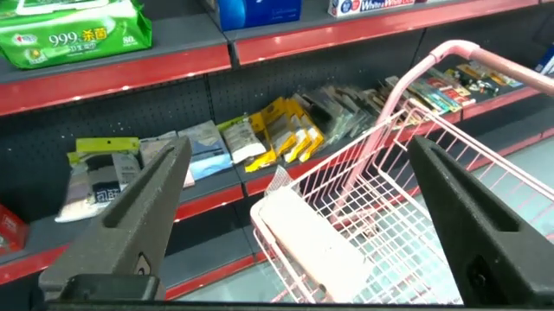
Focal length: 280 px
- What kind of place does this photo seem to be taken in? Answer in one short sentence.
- It seems to be a store aisle with stocked shelves.
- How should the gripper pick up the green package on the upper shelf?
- Grip it gently, without tearing the wrapper.
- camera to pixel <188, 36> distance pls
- 51.6 cm
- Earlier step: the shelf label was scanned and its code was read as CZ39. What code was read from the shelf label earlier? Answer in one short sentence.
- The code read from the shelf label was CZ39.
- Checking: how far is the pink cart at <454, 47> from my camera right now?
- 58.2 cm
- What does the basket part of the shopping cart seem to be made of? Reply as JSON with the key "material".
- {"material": "metal wire"}
